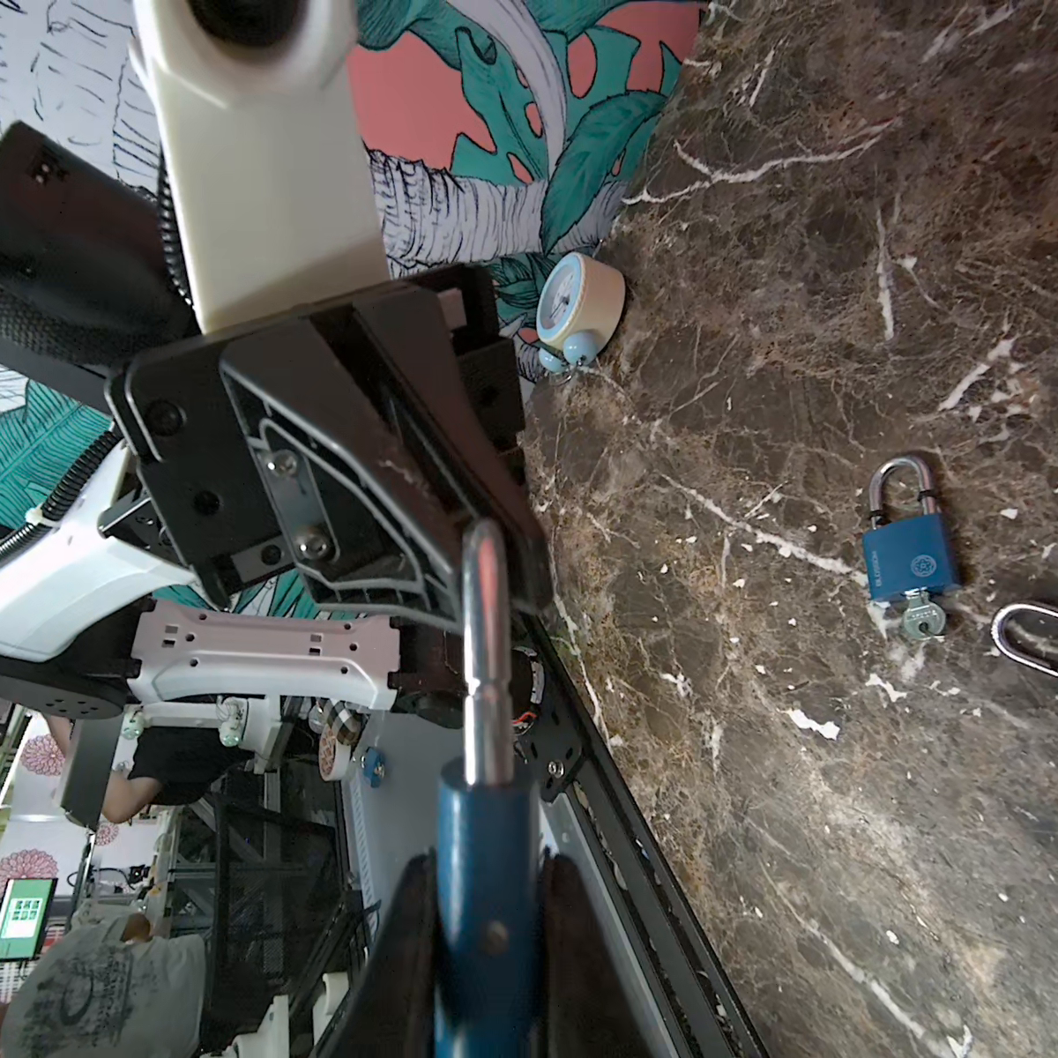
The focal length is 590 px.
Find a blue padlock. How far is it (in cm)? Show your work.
Pixel: (908, 556)
Edges: (894, 458), (916, 600)
Size in pixels = sqrt((916 - 894)^2 + (600 - 458)^2) = 144 px
True size ≈ 7.7 cm
Depth = focal length * true size / size in pixels = 590 * 7.7 / 144 = 31.5 cm
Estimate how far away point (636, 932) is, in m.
0.079
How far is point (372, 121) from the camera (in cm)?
56.8
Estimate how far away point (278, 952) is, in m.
0.069
